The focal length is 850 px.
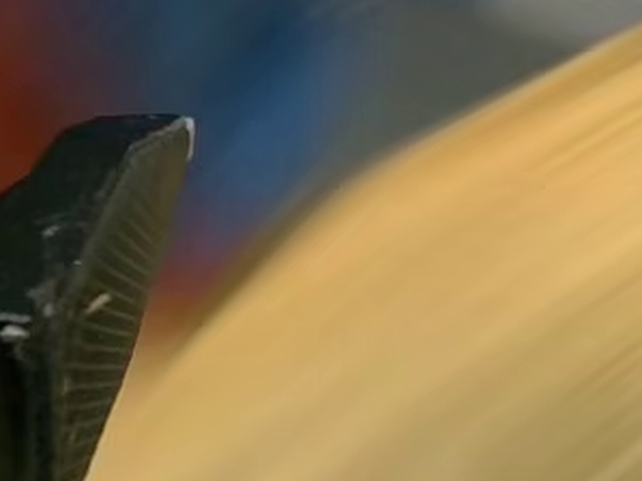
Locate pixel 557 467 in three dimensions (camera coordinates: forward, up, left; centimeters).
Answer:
(19.8, -5.2, -5.5)

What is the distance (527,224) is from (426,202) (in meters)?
0.029

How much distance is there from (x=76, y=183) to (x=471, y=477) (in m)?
0.149

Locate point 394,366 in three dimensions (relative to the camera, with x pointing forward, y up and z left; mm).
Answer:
(219, -31, -19)

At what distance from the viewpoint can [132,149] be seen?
3.29 inches

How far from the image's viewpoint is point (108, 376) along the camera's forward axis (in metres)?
0.080

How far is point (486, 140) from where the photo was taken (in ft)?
0.800

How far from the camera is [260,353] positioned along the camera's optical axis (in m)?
0.227

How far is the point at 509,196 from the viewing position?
23.4 centimetres

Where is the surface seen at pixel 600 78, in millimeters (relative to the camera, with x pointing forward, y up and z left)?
(246, 49, -84)

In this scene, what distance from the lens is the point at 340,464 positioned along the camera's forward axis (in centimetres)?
20.9

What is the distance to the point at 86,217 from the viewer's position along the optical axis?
7.3 centimetres

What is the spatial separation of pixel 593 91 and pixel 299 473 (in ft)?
0.447

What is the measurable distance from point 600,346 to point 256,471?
0.089 meters

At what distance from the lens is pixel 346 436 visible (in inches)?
8.36

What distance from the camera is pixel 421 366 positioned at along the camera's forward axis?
0.217 metres

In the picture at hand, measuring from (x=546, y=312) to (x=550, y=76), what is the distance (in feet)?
0.254

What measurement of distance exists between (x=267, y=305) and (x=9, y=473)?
16.3cm
